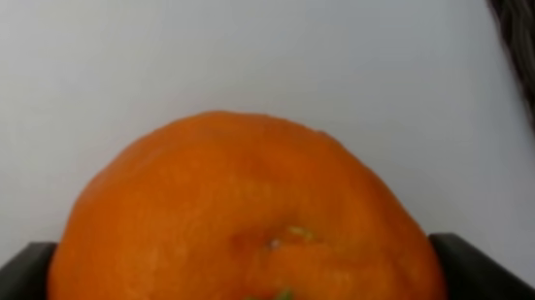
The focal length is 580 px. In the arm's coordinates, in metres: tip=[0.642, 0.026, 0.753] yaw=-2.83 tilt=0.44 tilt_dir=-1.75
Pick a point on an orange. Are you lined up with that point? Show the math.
Orange: pixel (244, 233)
Going straight down, the gripper lands at: (245, 270)
Error right in the image ≈ -0.006 m
Error up in the image ≈ 0.013 m
Image right, in the arm's axes = (cos(yaw), sin(yaw)) = (cos(-2.83), sin(-2.83)) = (-0.952, -0.307)
Image up, in the arm's axes = (-sin(yaw), cos(yaw)) = (0.307, -0.952)
Move = error right · image right + error up · image up = -0.006 · (-0.952, -0.307) + 0.013 · (0.307, -0.952) = (0.010, -0.011) m
Goal = tip + move = (0.642, 0.026) + (0.010, -0.011) = (0.652, 0.015) m
Distance to move = √(0.010² + (-0.011)²) = 0.015 m
Lined up (within 0.02 m)? 0.015 < 0.02, so yes
